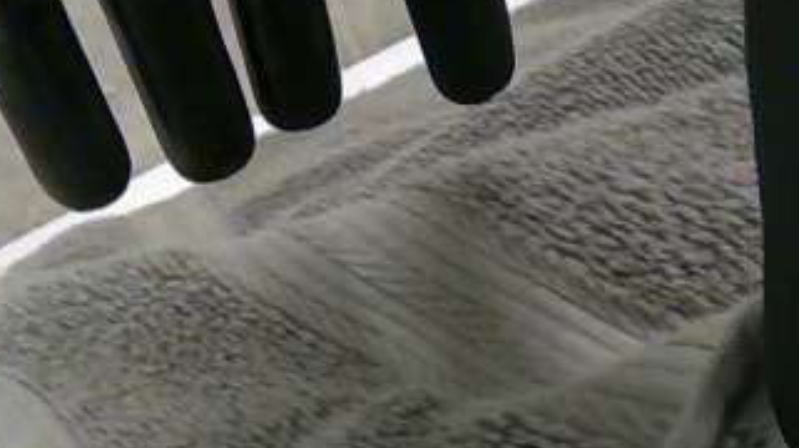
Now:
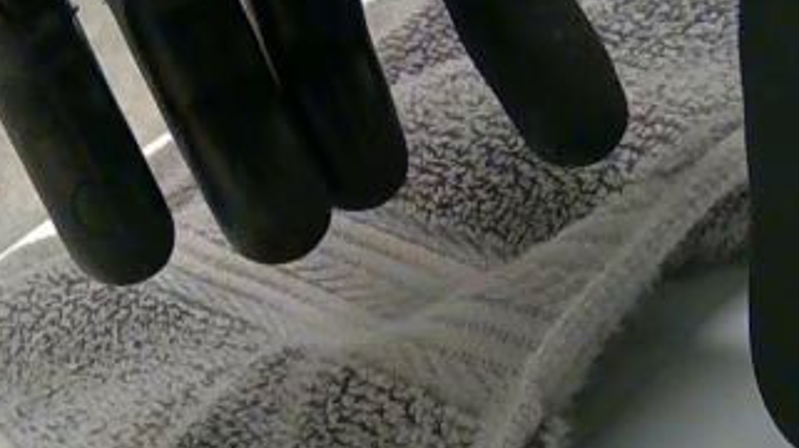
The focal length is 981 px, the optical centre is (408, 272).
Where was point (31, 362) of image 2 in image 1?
[102, 355]
